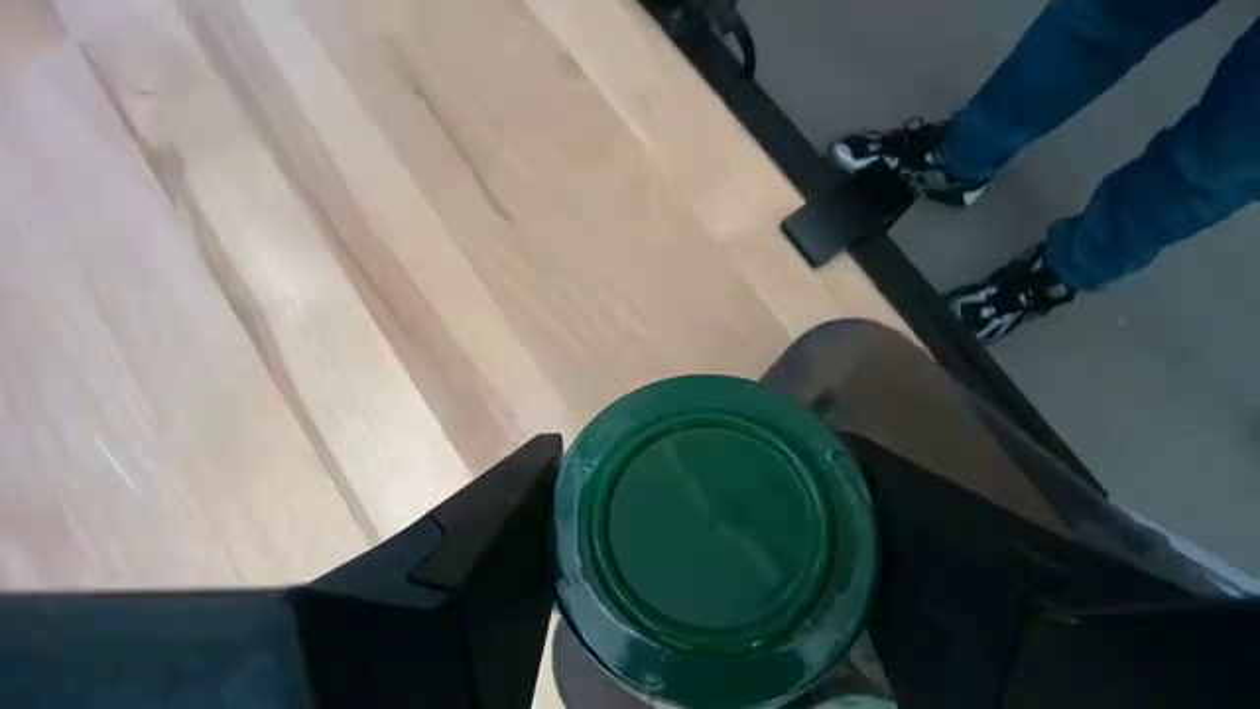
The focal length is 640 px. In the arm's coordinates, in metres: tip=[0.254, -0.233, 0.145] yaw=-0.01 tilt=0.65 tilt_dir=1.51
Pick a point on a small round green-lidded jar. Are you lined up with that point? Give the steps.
Small round green-lidded jar: at (715, 522)
Spot straight below the gripper: (694, 472)
Offset right in the image ≈ -0.001 m
Offset up in the image ≈ -0.010 m
Image right, in the arm's axes = (cos(yaw), sin(yaw)) = (cos(-0.01), sin(-0.01)) = (1.000, -0.010)
Image up, in the arm's axes = (-sin(yaw), cos(yaw)) = (0.010, 1.000)
Move = offset right × image right + offset up × image up = -0.001 × (1.000, -0.010) + (-0.010) × (0.010, 1.000) = (-0.001, -0.010) m
New position = tip + move = (0.254, -0.233) + (-0.001, -0.010) = (0.253, -0.243) m
Distance to move = √((-0.001)² + (-0.010)²) = 0.010 m
Lined up (within 0.02 m)? 0.010 < 0.02, so yes
